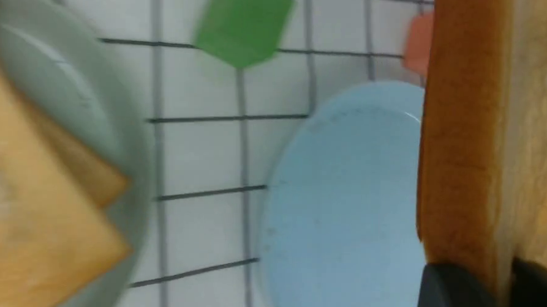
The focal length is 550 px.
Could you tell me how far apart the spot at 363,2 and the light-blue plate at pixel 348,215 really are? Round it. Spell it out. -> Six inches
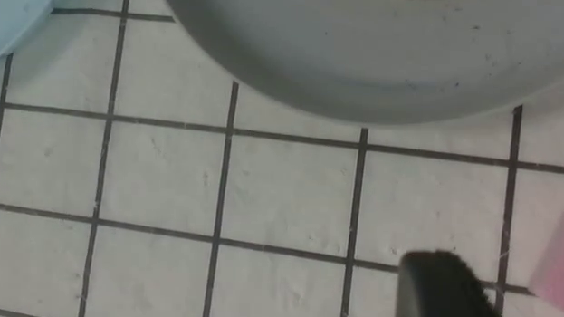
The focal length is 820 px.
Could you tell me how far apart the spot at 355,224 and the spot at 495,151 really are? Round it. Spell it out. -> Two inches
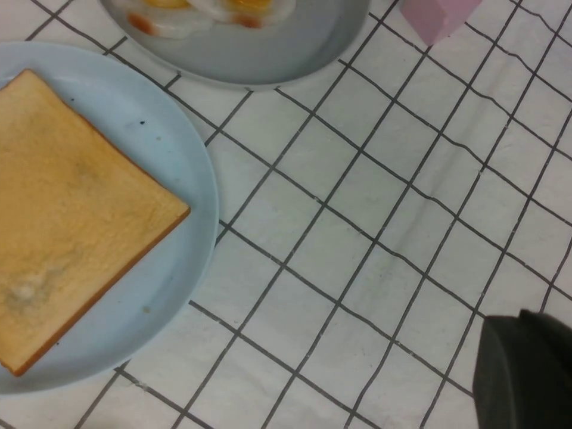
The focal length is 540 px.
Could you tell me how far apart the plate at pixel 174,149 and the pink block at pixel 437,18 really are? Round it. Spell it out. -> Eight inches
